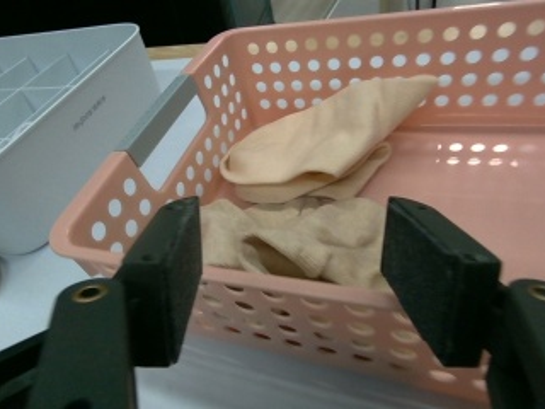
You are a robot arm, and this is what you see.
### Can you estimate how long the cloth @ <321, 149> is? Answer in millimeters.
123 mm

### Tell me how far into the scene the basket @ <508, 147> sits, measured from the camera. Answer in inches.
9.7 in

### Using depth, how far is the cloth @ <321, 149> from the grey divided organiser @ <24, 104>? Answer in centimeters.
31.4 cm

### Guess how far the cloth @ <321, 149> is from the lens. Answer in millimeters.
229 mm

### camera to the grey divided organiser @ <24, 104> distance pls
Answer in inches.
14.5 in

